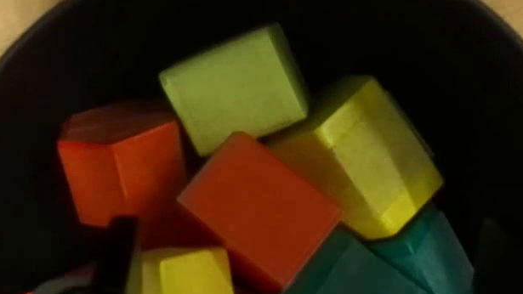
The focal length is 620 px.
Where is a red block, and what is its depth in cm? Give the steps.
Location: (261, 208)
Edge pixels: (202, 168), (310, 257)
Size in the image = √((310 - 202)² + (257 - 168)²) = 140 px
Real size ≈ 3.8 cm
Depth = focal length × real size / size in the image = 620 × 3.8 / 140 = 16.8 cm
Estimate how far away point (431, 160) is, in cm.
18.7
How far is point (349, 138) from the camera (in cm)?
17.1
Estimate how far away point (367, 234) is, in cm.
18.1
